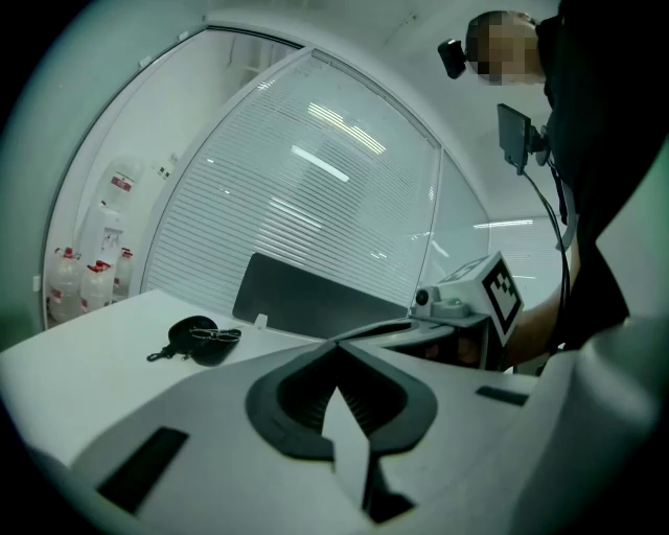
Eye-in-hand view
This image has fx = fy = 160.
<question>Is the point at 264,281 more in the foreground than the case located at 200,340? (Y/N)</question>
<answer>N</answer>
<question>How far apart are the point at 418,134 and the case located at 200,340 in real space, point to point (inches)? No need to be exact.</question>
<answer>A string stretched from the point at 418,134 to the case located at 200,340 would measure 63 inches.</answer>
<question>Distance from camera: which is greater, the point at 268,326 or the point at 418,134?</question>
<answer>Of the pair the point at 268,326 and the point at 418,134, the one farther out is the point at 418,134.</answer>
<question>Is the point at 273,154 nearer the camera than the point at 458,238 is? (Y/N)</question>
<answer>Y</answer>
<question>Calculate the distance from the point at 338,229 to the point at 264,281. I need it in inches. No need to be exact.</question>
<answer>The 3D distance between the point at 338,229 and the point at 264,281 comes to 14 inches.</answer>
